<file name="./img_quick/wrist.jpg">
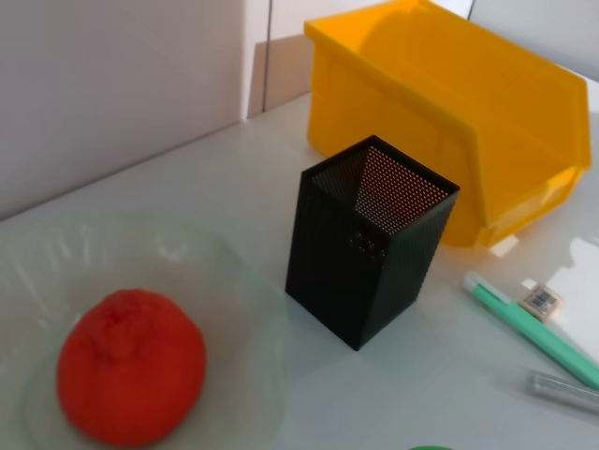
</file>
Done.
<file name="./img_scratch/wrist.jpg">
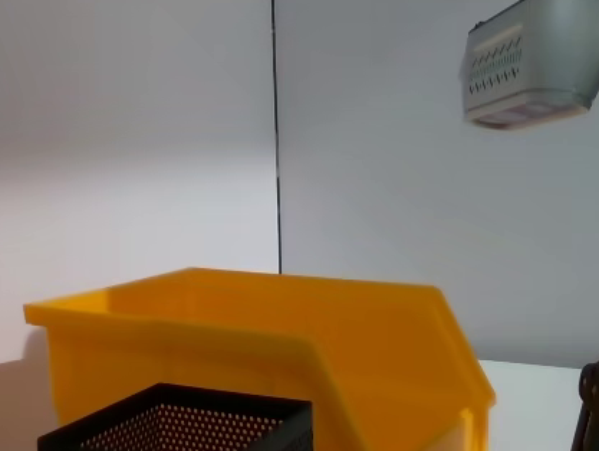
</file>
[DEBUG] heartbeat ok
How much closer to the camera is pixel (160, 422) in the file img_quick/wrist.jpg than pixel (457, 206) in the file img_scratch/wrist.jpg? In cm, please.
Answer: 49.4 centimetres
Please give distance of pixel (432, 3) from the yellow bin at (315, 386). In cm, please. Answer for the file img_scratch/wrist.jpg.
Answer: 50.6 centimetres
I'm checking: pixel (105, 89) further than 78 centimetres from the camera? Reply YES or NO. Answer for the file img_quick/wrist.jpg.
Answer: NO
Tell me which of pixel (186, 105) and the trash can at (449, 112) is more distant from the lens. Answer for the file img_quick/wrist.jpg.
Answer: pixel (186, 105)
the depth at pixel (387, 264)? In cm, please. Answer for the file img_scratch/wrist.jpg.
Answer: 83.0 centimetres
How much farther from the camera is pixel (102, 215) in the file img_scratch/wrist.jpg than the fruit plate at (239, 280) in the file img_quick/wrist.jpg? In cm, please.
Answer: 25.0 centimetres
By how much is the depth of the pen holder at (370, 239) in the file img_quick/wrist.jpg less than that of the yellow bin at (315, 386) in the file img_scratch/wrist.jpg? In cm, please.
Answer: 5.3 centimetres
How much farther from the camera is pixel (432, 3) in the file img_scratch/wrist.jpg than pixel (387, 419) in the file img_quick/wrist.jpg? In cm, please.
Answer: 44.1 centimetres
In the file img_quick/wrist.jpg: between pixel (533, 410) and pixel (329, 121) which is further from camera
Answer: pixel (329, 121)
